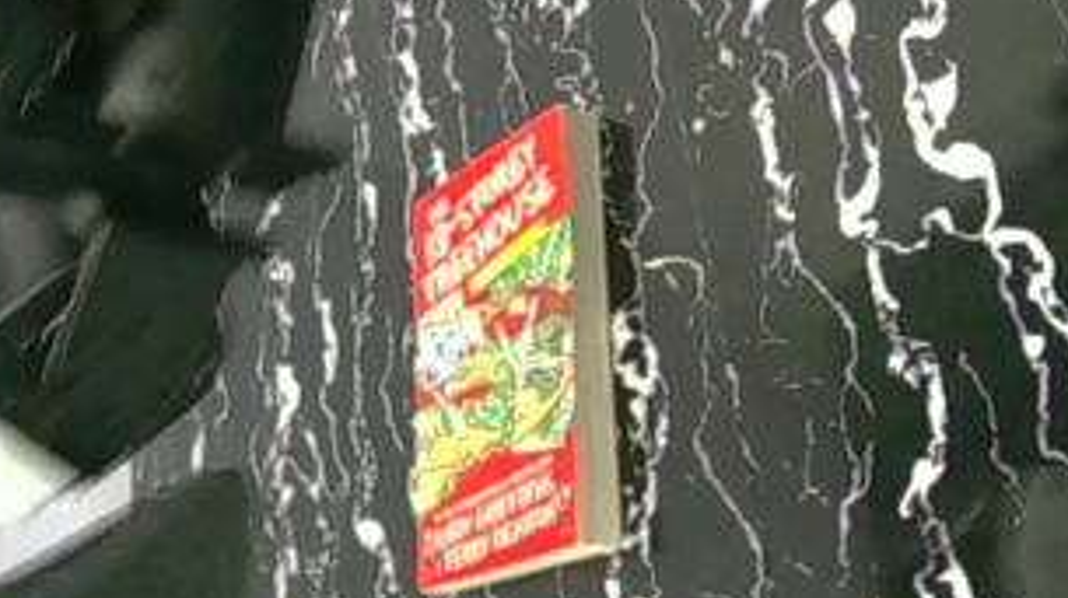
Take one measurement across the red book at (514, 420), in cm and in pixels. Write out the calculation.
Real size ≈ 20.0 cm
Edges: (502, 140), (521, 573)
Apparent size = √((521 − 502)² + (573 − 140)²) = 433 px
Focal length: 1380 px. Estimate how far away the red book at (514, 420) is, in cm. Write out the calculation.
Depth = focal length × real size / apparent size = 1380 × 20.0 / 433 = 63.7 cm
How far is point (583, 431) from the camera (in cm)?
56.0
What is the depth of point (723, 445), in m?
0.521
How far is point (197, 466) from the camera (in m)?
0.893
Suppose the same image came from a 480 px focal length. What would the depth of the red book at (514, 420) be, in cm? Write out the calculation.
Depth = focal length × real size / apparent size = 480 × 20.0 / 433 = 22.2 cm
